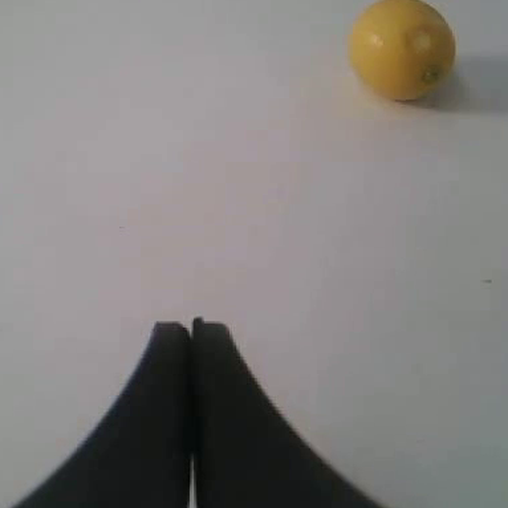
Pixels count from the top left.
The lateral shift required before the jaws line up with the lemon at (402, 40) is 4.9 inches to the right.
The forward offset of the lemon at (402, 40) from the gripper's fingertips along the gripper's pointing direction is 11.0 inches.
